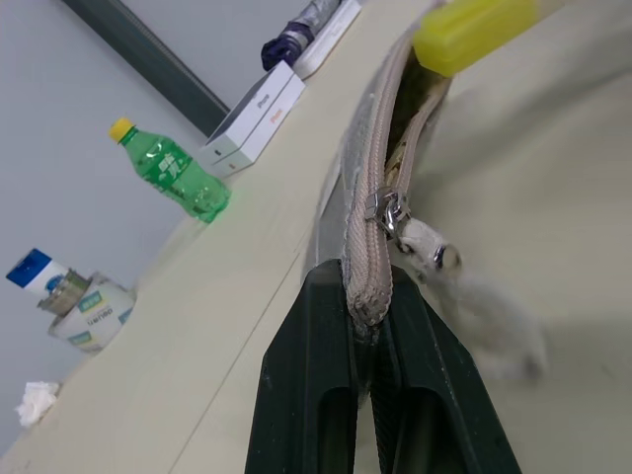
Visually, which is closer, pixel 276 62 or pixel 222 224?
pixel 222 224

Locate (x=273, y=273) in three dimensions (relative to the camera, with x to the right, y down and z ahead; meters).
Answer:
(-0.033, 0.026, 0.299)

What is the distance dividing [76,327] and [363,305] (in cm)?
50.2

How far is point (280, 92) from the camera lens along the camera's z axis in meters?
0.568

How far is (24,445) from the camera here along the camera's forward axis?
451mm

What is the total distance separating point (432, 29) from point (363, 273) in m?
0.088

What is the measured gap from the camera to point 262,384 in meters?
0.062

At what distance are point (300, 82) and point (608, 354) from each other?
1.859ft

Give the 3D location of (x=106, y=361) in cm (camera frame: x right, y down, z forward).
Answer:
(-24.0, 14.1, 44.2)

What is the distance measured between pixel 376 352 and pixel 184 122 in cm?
95.1

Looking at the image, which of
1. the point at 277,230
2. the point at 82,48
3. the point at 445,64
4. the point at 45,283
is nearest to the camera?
the point at 445,64

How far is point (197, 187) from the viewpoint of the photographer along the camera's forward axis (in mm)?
474

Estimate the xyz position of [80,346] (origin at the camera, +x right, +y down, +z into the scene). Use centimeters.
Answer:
(-29.0, 13.2, 47.5)

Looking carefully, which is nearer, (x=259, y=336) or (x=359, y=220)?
(x=359, y=220)

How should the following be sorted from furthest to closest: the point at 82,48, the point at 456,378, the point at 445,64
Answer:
the point at 82,48 → the point at 445,64 → the point at 456,378

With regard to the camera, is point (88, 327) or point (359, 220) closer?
point (359, 220)

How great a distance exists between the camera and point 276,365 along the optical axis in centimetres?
6.3

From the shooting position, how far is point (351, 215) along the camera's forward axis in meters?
0.082

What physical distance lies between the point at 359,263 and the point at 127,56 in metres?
0.950

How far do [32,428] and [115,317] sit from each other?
17.4 cm

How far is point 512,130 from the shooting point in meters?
0.200

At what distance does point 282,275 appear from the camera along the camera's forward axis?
0.936 ft

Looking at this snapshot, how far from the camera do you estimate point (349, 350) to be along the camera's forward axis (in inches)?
2.50
